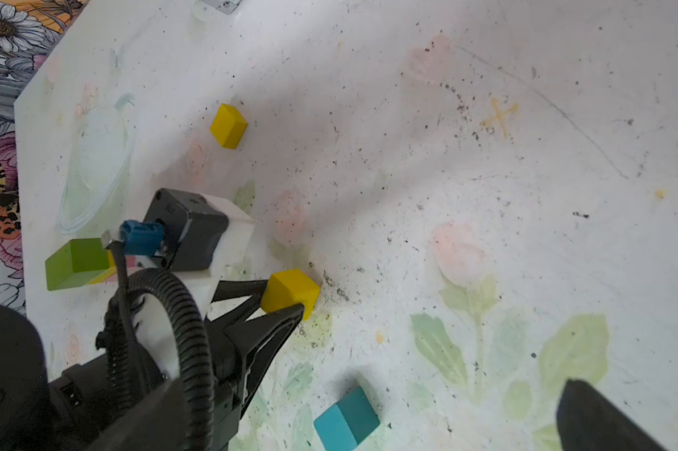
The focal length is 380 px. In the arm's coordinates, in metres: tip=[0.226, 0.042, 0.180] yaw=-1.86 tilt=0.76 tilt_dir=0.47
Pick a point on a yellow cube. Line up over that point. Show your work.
Yellow cube: at (290, 288)
Spot straight below the gripper: (520, 285)
Error right in the image ≈ -0.163 m
Error up in the image ≈ -0.012 m
Image right, in the arm's axes = (cos(yaw), sin(yaw)) = (cos(-1.86), sin(-1.86)) = (-0.285, -0.958)
Image up, in the arm's axes = (-sin(yaw), cos(yaw)) = (0.958, -0.285)
Move = error right × image right + error up × image up = -0.163 × (-0.285, -0.958) + (-0.012) × (0.958, -0.285) = (0.035, 0.160) m
Goal = tip + move = (0.226, 0.042) + (0.035, 0.160) = (0.261, 0.202) m
Length of the move = √(0.035² + 0.160²) = 0.164 m
Lined up before the move (within 0.02 m)? 0.164 ≥ 0.02, so no
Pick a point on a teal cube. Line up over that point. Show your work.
Teal cube: at (347, 421)
Spot straight below the gripper: (520, 285)
Error right in the image ≈ -0.112 m
Error up in the image ≈ -0.094 m
Image right, in the arm's axes = (cos(yaw), sin(yaw)) = (cos(-1.86), sin(-1.86)) = (-0.285, -0.958)
Image up, in the arm's axes = (-sin(yaw), cos(yaw)) = (0.958, -0.285)
Move = error right × image right + error up × image up = -0.112 × (-0.285, -0.958) + (-0.094) × (0.958, -0.285) = (-0.058, 0.134) m
Goal = tip + move = (0.226, 0.042) + (-0.058, 0.134) = (0.168, 0.176) m
Length of the move = √((-0.058)² + 0.134²) = 0.146 m
Lined up before the move (within 0.02 m)? 0.146 ≥ 0.02, so no
